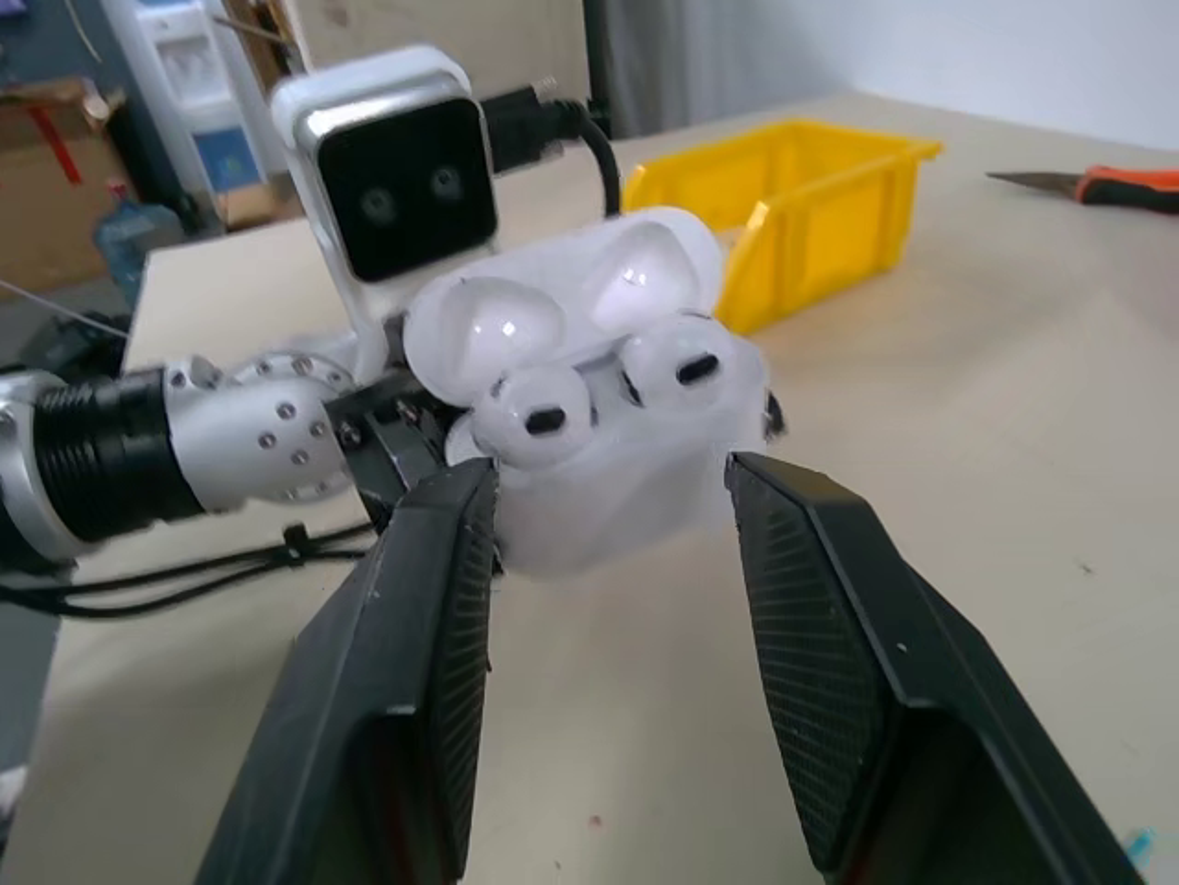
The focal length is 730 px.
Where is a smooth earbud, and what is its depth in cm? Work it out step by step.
Location: (535, 419)
Endpoints: (472, 418), (594, 418)
Size in pixels = 594 - 472 = 122 px
Real size ~ 2.1 cm
Depth = focal length * real size / size in pixels = 730 * 2.1 / 122 = 12.6 cm
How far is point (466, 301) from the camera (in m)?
0.13
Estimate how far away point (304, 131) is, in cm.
16.0
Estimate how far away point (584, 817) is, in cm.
21.2
